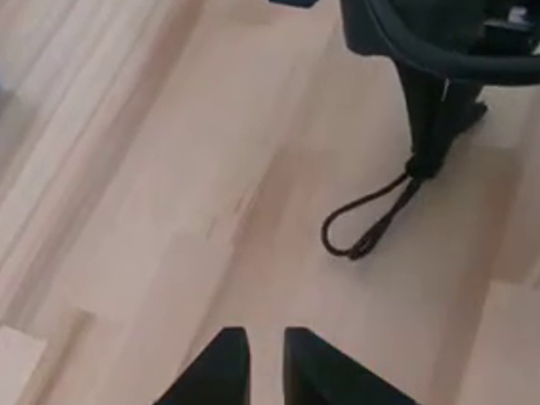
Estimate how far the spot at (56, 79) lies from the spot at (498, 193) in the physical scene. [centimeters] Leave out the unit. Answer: 35.8
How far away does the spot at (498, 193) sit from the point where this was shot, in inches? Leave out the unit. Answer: 13.4
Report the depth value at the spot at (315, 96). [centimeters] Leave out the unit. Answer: 41.5
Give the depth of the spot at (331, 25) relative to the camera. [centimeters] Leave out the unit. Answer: 44.7
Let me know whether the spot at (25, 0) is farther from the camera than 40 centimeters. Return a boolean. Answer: true
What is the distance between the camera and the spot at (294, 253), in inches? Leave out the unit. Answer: 13.9
